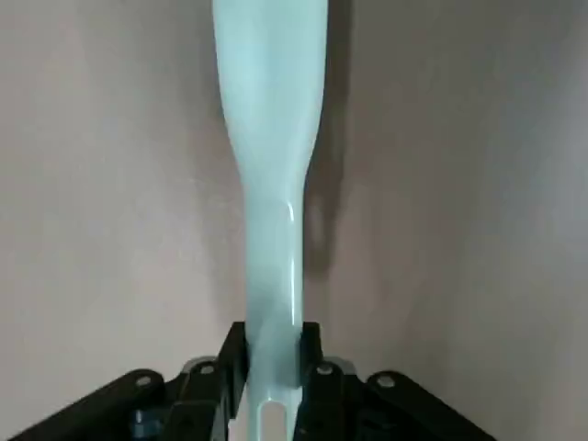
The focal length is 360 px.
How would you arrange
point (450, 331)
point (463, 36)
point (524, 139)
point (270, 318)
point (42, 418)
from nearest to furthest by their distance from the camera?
point (270, 318) < point (463, 36) < point (524, 139) < point (450, 331) < point (42, 418)

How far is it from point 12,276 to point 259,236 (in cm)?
18.9

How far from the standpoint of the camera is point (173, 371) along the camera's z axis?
264mm

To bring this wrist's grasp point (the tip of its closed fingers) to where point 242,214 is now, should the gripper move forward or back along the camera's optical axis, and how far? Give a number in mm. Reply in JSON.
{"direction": "forward", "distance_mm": 56}

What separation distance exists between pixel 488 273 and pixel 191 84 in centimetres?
21.2

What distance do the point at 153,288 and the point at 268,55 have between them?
0.550 feet

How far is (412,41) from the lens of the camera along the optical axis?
0.17 m

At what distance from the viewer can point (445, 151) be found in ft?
0.65

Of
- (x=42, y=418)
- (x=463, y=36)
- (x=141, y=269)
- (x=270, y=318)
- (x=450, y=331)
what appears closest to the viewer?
(x=270, y=318)

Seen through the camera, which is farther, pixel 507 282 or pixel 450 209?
pixel 507 282

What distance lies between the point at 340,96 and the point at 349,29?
3.1cm

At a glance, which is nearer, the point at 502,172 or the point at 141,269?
the point at 502,172

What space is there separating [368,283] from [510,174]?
0.345 feet

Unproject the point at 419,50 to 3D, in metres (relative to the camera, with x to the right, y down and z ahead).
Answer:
(0.062, -0.087, 0.176)

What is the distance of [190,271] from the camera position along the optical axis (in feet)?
0.75

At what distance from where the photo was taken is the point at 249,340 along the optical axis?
155mm

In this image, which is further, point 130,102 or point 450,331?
point 450,331

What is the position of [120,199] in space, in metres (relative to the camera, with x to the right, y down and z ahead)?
(-0.103, -0.015, 0.208)

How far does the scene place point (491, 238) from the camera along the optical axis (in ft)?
0.72

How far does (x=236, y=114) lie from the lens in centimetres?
14.0

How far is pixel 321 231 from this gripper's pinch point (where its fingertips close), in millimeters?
80

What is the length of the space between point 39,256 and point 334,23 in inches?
8.75

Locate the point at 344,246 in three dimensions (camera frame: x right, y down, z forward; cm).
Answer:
(3.1, 1.3, 22.1)

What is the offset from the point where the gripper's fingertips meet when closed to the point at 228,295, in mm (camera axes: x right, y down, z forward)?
(-36, -4, 80)

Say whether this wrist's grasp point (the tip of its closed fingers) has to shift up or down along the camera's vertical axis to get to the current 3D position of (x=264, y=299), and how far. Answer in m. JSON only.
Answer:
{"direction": "up", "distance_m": 0.019}

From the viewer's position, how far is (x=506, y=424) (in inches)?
11.36

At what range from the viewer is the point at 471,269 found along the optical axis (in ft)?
0.75
